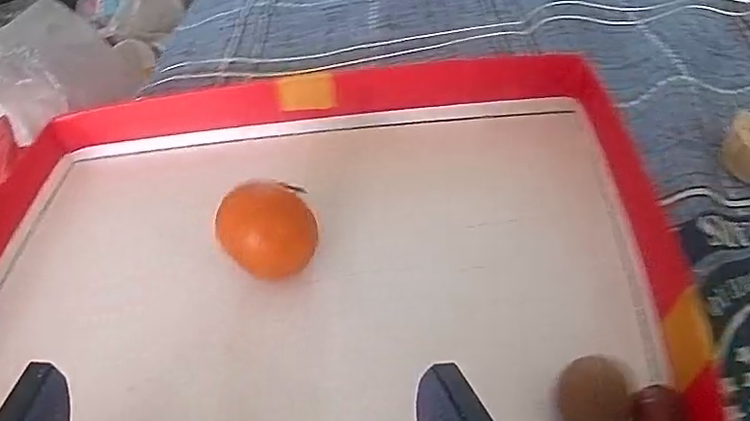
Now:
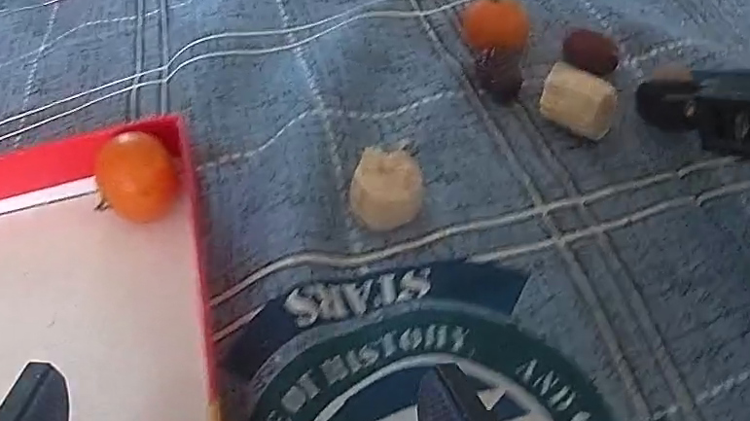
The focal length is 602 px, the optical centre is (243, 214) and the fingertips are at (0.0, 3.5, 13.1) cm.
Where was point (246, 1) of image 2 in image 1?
out of view
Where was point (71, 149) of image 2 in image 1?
[480, 69]
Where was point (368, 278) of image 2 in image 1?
[745, 219]
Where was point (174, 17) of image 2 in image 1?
out of view
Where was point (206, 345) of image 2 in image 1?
[657, 252]
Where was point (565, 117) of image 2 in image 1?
out of view
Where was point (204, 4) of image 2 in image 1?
out of view
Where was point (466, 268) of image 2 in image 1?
out of view
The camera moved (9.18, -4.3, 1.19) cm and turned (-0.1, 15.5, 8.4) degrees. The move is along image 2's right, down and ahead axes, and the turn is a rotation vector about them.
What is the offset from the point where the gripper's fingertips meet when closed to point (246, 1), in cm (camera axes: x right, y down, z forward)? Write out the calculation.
In image 1: out of view, so can't triangulate
Depth by eye: about 32.5 cm
Right of the camera: about 0.2 cm
Down from the camera: about -12.0 cm
From the fingertips = (right, down, depth) - fingertips = (0.2, -12.0, 32.5) - (0.0, 3.5, 13.1) = (0.2, -15.5, 19.4) cm
Is that point where the fingertips would close? no
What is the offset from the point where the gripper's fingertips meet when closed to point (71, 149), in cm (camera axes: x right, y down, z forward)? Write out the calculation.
In image 1: (480, 69)
Lens distortion: too large to triangulate
Depth by eye: about 23.6 cm
Right of the camera: about -7.0 cm
Down from the camera: about -2.6 cm
From the fingertips = (right, down, depth) - fingertips = (-7.0, -2.6, 23.6) - (0.0, 3.5, 13.1) = (-7.0, -6.1, 10.5) cm
Is that point where the fingertips would close? no
